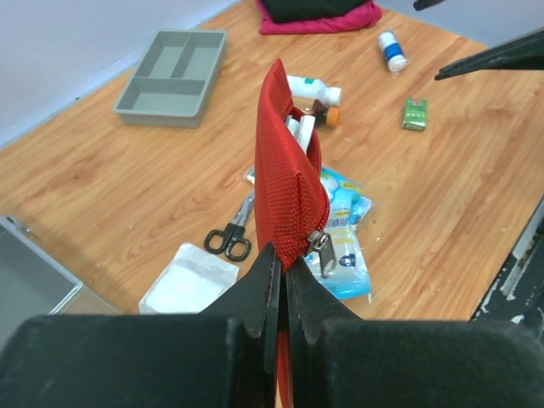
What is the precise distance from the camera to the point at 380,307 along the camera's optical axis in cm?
42.2

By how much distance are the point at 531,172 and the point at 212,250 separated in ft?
1.522

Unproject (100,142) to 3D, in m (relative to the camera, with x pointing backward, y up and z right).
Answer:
(-0.609, 0.101, -0.280)

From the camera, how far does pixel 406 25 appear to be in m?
0.730

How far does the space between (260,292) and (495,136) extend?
58.9 centimetres

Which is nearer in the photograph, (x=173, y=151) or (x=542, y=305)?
(x=542, y=305)

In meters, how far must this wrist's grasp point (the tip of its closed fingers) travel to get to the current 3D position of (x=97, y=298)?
0.288

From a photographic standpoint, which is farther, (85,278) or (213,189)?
(213,189)

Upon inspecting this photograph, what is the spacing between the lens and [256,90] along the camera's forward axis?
65.1 cm

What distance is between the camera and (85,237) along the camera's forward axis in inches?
20.02

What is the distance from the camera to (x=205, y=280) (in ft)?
1.459

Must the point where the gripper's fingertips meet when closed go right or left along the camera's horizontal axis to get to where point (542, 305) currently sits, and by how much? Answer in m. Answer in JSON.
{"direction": "right", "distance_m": 0.307}

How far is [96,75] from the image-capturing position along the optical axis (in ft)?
2.295

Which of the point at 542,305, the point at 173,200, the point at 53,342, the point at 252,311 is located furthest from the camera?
the point at 173,200

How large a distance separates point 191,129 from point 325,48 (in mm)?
310

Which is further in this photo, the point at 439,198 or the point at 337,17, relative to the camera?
the point at 337,17

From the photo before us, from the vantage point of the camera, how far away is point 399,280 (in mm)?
438

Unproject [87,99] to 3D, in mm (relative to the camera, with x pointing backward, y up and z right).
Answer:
(-673, 189, -333)

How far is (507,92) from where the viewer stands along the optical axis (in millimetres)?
604

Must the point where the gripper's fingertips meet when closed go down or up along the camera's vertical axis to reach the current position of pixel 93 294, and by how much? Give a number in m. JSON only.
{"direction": "down", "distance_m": 0.067}

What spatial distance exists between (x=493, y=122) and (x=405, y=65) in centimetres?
18.8

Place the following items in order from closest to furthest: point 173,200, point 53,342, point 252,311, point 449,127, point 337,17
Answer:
point 53,342 → point 252,311 → point 173,200 → point 449,127 → point 337,17

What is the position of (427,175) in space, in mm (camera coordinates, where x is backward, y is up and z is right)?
(-521, 41, 225)

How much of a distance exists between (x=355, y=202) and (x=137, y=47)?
1.802 feet

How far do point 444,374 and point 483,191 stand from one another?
1.792ft

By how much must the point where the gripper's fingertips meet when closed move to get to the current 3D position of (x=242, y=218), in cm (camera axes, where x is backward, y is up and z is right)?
(-34.8, 0.0, -4.4)

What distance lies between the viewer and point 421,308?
41.7 centimetres
